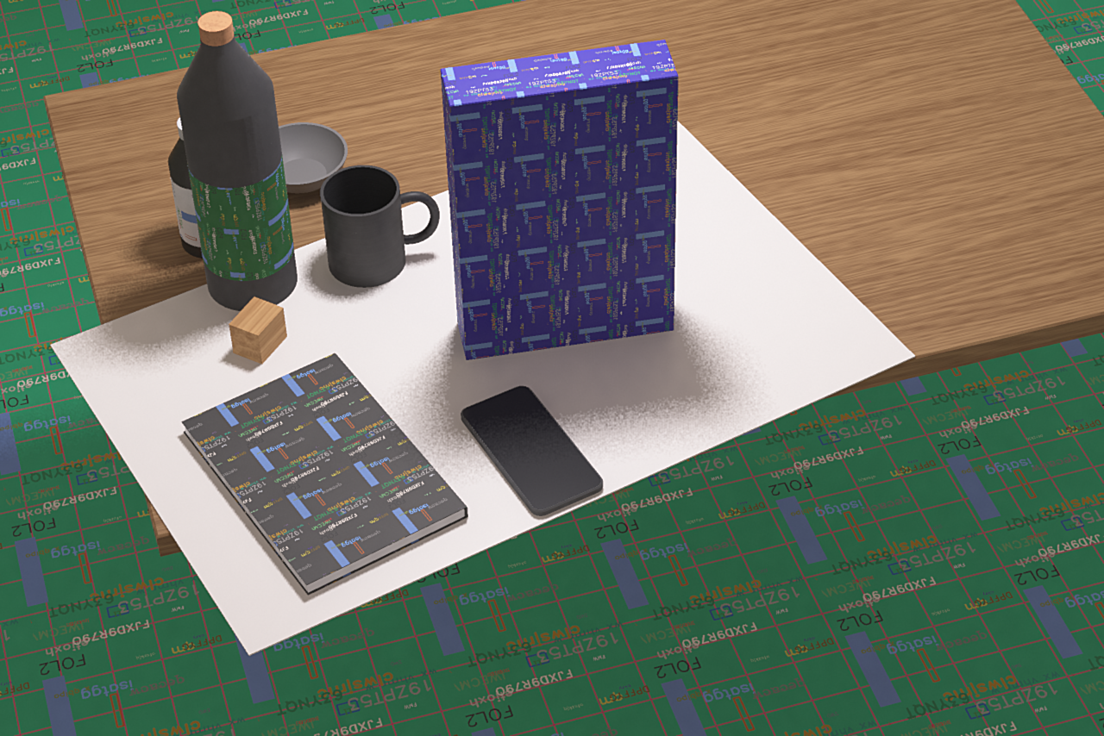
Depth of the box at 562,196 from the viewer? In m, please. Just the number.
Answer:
2.18
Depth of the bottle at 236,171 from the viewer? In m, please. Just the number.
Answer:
2.24
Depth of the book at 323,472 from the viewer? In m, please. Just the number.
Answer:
2.18
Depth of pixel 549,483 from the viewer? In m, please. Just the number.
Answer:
2.18
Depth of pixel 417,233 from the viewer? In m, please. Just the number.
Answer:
2.39
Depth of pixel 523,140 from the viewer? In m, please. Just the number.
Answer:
2.13
